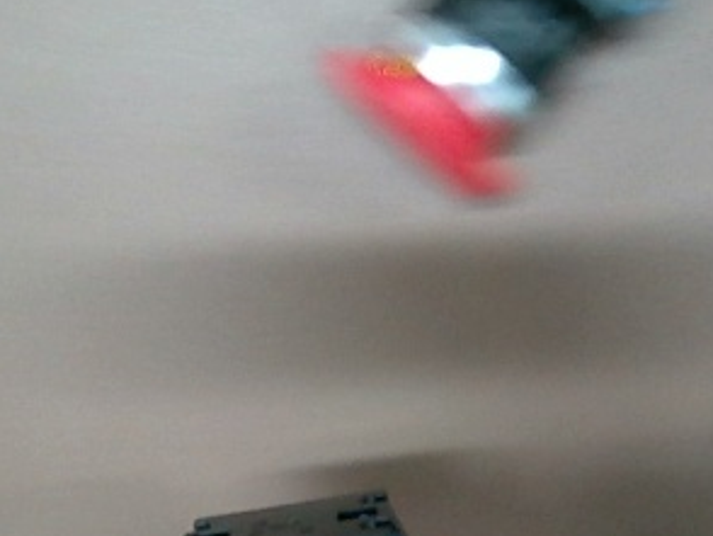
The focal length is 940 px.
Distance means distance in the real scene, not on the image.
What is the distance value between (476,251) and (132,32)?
8.1 cm

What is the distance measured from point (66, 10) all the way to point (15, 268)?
0.175ft

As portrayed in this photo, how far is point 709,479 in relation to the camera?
0.646 feet

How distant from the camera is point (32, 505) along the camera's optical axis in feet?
0.686

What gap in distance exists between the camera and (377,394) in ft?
0.654

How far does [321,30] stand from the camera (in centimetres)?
18.8

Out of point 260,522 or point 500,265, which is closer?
point 260,522

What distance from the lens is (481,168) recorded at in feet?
0.591

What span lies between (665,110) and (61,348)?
0.134 meters

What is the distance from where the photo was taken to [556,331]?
0.194 m

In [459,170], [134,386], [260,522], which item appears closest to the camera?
[260,522]

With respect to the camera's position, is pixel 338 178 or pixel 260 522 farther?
pixel 338 178

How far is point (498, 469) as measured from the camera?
0.200 m

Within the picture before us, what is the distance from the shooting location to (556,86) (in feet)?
0.612

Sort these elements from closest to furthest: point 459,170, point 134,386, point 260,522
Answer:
point 260,522 → point 459,170 → point 134,386

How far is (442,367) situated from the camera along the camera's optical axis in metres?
0.197

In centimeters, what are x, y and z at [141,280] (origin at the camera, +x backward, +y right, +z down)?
(-19.9, -4.5, 0.3)

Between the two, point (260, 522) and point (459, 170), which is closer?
point (260, 522)

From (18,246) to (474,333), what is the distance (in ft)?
0.318

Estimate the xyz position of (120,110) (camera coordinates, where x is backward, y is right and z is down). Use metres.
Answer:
(-0.194, -0.047, -0.031)

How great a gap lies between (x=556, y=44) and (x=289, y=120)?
0.054 metres

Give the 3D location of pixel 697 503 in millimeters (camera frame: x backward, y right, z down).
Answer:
(-198, 74, 51)
